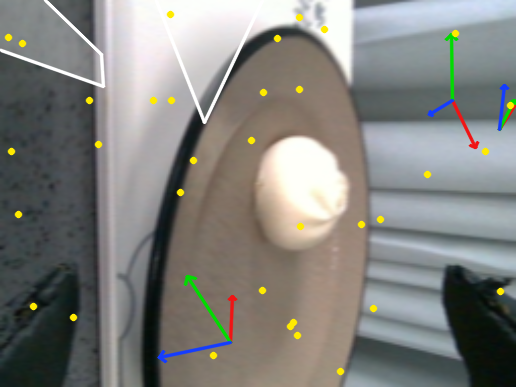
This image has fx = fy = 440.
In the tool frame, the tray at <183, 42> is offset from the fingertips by 1 inch left, 1 inch up and 6 inches forward.
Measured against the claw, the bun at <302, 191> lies right.
